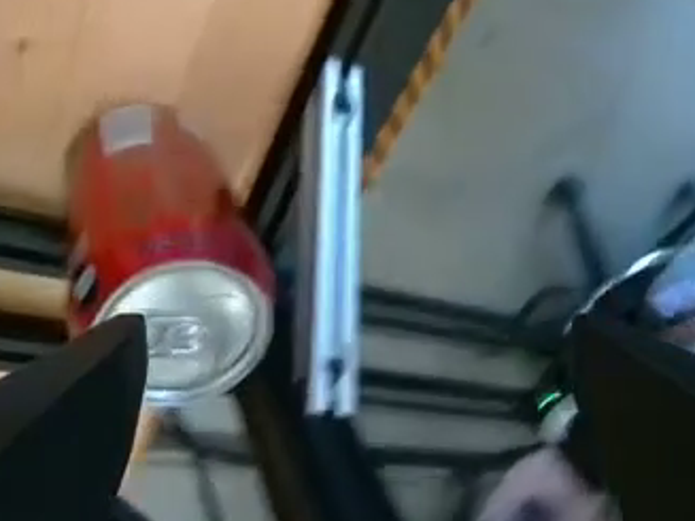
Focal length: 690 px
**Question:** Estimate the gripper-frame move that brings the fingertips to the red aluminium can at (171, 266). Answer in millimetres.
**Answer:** 45 millimetres left, then 26 millimetres down, then 88 millimetres forward

